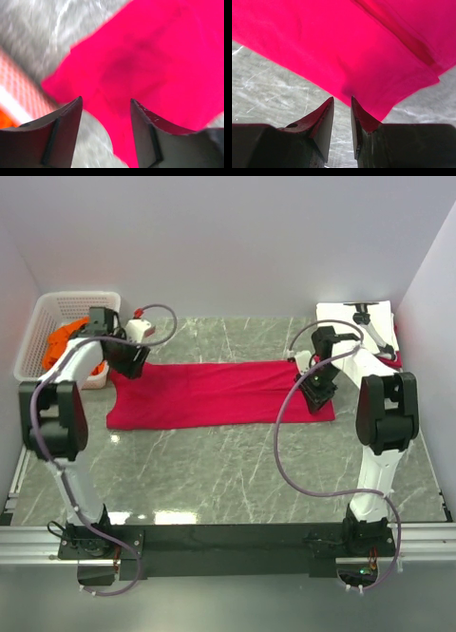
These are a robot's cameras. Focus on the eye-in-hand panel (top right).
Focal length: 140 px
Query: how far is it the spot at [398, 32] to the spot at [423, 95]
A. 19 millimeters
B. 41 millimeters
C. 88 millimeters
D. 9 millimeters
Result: C. 88 millimeters
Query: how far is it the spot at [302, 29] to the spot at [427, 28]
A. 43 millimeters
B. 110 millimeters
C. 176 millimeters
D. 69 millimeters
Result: B. 110 millimeters
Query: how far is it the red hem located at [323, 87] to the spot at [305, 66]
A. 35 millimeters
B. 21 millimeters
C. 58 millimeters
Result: A. 35 millimeters
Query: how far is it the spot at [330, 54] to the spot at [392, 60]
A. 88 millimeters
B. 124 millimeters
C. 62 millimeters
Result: C. 62 millimeters
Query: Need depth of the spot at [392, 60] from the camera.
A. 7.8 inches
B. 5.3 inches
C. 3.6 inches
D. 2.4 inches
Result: B. 5.3 inches
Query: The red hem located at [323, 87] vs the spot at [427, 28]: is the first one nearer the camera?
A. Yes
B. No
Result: B. No
